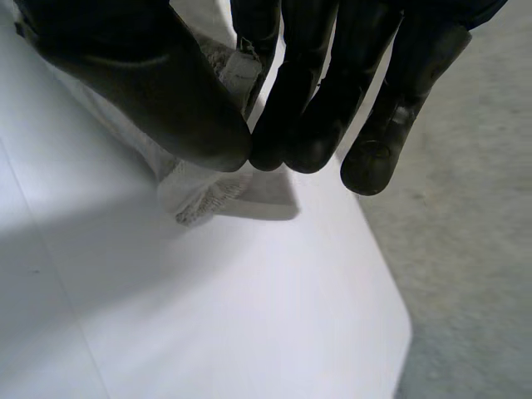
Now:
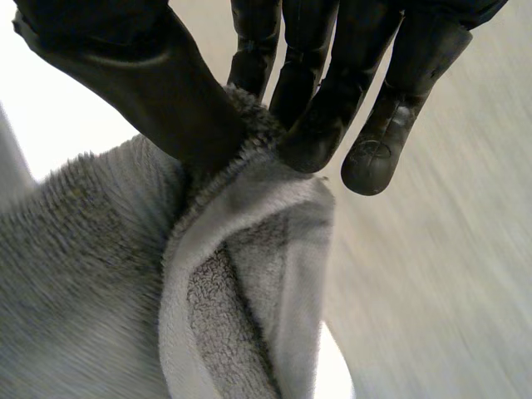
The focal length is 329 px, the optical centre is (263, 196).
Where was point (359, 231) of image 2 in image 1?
[434, 181]
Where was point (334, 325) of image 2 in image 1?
[397, 273]
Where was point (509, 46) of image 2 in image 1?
out of view
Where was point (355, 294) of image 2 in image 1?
[423, 244]
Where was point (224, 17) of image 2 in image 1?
out of view
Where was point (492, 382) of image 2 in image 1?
out of view
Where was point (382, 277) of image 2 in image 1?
[455, 229]
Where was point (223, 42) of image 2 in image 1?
out of view
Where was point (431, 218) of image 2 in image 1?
[519, 170]
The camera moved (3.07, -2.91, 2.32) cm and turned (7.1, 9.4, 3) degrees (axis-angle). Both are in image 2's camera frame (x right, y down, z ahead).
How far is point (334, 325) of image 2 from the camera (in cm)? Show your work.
Same point in image 1: (397, 273)
Lens distortion: small
With the camera's turn undone = (397, 273) rotated by (-7.1, -9.4, -3) degrees = (346, 306)
Shift in y = 306 - 325 = -19 px
Pixels from centre = 306 - 196 = 110 px
Depth = (focal length * move down - pixels from centre * move ahead) / shift = (329 * (-2.91) - 110 * 2.32) / (-19) = (-957.39 - 255.2) / (-19) = -1212.59 / (-19) = 63.8 cm
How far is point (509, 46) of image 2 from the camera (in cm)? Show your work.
Same point in image 1: out of view, so can't triangulate
Estimated depth ~ 47.1 cm
